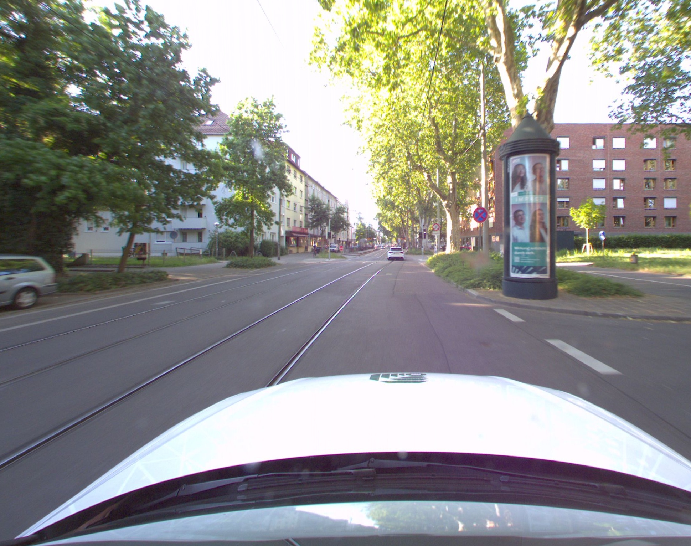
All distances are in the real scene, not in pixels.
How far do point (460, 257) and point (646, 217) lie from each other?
161 feet

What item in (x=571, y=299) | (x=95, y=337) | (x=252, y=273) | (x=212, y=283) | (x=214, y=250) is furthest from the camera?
(x=214, y=250)

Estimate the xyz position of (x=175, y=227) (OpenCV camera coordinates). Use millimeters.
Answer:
(-19286, -5386, 43068)

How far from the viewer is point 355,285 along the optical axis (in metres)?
13.6

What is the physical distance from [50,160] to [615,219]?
209 ft

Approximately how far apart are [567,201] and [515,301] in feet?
172

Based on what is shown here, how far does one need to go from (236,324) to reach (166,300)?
4722 mm

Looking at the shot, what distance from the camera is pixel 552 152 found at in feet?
28.4

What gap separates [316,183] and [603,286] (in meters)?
71.6

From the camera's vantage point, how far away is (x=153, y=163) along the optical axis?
17182 millimetres

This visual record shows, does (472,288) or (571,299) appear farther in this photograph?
(472,288)

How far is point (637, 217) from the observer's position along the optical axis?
48.1 metres

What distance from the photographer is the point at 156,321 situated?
776 cm

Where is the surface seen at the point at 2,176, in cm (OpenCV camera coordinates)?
(-1292, -372, 1494)

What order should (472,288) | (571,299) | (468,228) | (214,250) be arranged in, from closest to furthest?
(571,299) < (472,288) < (214,250) < (468,228)

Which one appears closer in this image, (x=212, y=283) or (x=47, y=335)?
(x=47, y=335)

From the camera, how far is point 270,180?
90.9ft

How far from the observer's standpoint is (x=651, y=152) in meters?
46.9

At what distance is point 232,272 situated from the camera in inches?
928

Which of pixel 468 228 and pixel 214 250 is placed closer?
pixel 214 250

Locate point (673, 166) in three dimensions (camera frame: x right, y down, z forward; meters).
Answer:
(51.75, -16.33, 46.71)

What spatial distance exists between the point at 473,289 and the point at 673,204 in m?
60.4

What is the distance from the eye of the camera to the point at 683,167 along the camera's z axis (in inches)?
1828
